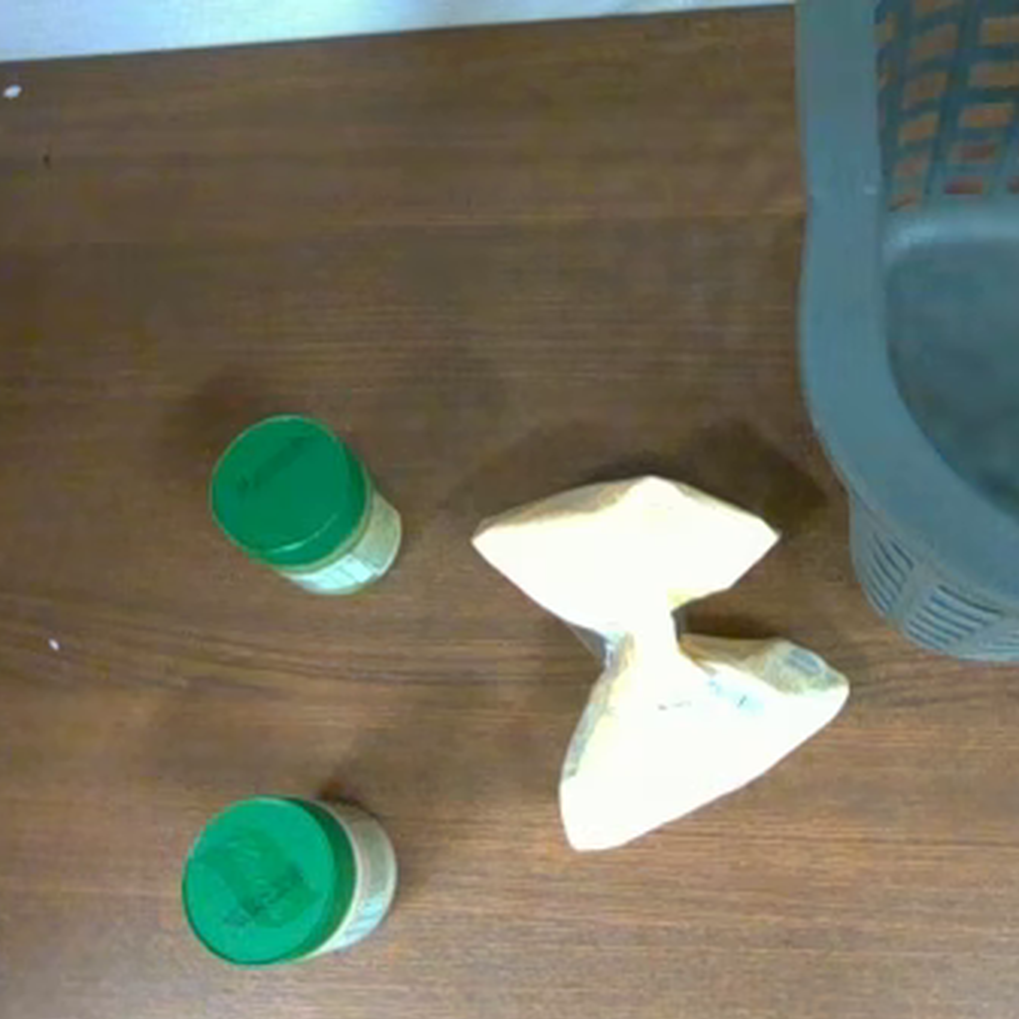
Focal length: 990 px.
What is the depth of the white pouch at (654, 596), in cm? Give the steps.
True size ≈ 14.6 cm
Endpoints: (617, 480), (718, 795)
Size in pixels = √((718 − 617)² + (795 − 480)²) = 331 px
Depth = focal length × true size / size in pixels = 990 × 14.6 / 331 = 43.7 cm
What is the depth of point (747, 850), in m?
0.454
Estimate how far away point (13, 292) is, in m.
0.601
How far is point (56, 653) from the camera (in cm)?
52.7
